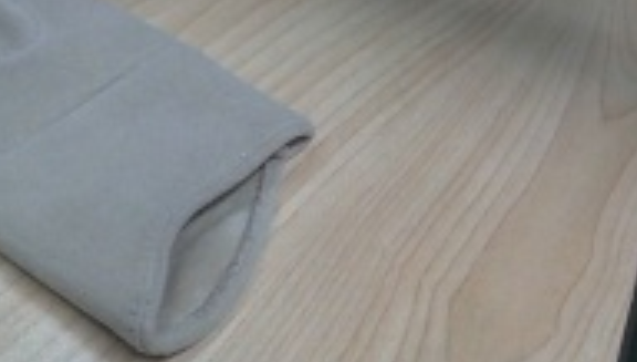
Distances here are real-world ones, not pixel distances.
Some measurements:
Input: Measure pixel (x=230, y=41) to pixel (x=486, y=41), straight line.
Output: 9.2 cm
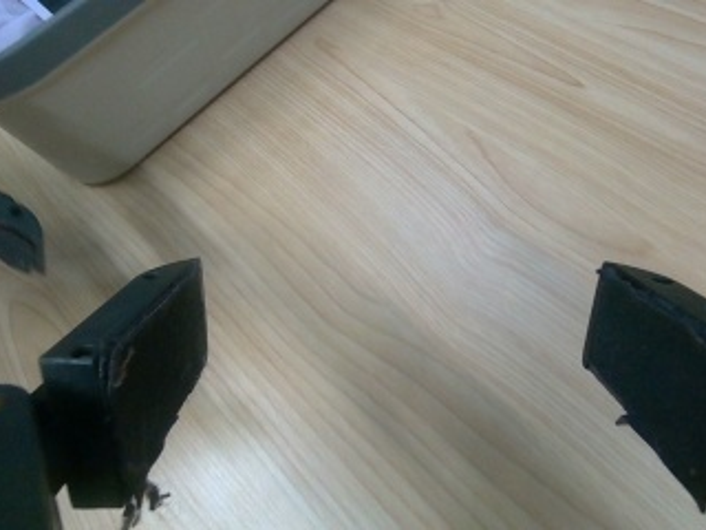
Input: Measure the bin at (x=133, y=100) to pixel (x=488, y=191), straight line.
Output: 18.1 cm
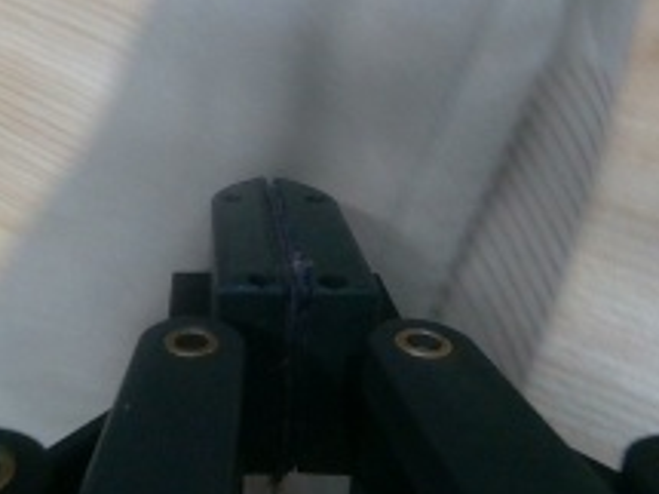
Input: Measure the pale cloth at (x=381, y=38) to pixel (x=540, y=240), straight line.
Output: 5.2 cm
